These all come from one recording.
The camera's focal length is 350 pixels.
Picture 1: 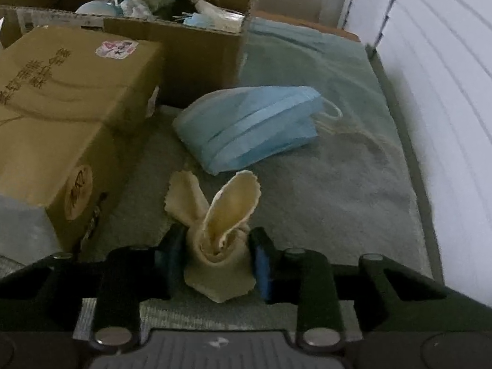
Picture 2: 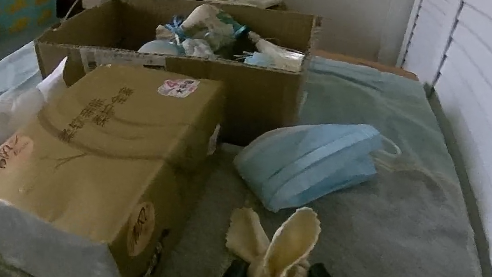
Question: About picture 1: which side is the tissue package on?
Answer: left

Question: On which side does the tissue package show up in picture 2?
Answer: left

